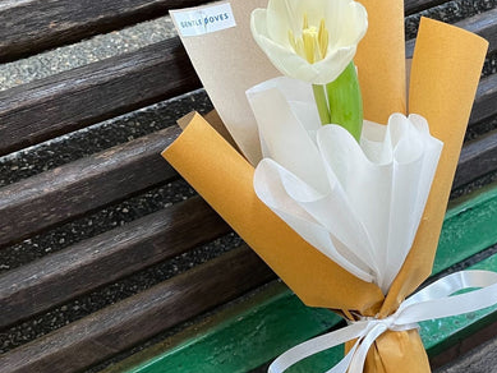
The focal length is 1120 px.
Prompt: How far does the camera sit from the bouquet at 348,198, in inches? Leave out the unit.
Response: 28.1

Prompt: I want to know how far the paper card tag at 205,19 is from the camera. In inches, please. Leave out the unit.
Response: 30.0

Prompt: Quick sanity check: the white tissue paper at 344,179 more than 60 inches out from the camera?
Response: no

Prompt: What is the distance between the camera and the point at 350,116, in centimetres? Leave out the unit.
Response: 73.1

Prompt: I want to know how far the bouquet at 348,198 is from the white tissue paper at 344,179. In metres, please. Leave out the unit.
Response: 0.013

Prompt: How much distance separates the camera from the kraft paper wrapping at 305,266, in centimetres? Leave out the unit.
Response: 75.8

